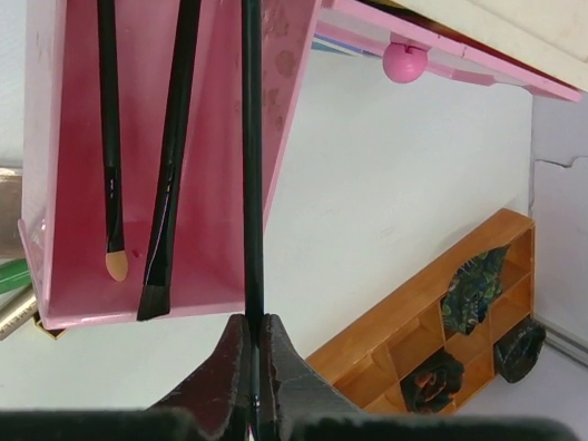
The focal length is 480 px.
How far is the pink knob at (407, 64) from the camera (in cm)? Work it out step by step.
Real size: about 1.9 cm
Edges: (382, 59), (427, 68)
Apparent size = sqrt((427 - 382)^2 + (68 - 59)^2) = 46 px
Depth = focal length * real size / apparent size = 480 * 1.9 / 46 = 19.8 cm
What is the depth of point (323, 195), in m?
0.478
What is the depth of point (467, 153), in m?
0.556
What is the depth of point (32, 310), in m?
0.365
